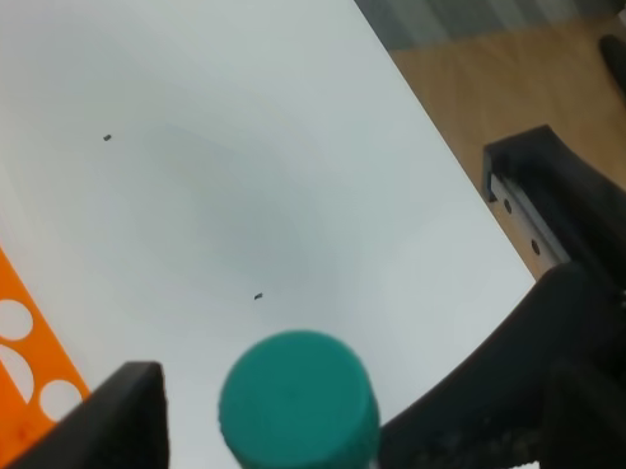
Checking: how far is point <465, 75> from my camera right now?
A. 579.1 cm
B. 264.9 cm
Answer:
B. 264.9 cm
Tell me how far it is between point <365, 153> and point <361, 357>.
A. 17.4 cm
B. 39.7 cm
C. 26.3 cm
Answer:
A. 17.4 cm
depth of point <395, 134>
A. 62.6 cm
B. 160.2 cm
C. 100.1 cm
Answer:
A. 62.6 cm
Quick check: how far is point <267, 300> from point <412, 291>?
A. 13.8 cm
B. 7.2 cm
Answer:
A. 13.8 cm
